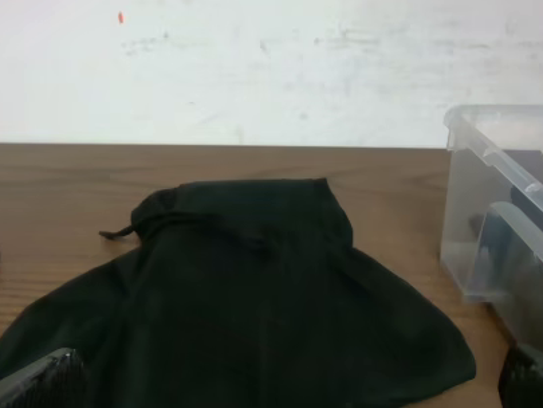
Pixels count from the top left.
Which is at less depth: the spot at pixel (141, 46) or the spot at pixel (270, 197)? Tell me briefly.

Looks like the spot at pixel (270, 197).

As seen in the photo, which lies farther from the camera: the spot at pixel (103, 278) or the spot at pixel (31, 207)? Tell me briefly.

The spot at pixel (31, 207).

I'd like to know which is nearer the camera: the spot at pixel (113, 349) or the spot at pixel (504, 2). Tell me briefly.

Going with the spot at pixel (113, 349).

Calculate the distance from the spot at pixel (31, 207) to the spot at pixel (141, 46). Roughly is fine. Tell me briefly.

Somewhere around 23 centimeters.

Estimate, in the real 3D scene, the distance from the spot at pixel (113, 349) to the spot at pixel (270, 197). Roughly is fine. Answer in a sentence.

I'd say 20 centimeters.

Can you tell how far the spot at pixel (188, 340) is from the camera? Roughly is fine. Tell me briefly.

27 centimeters from the camera.

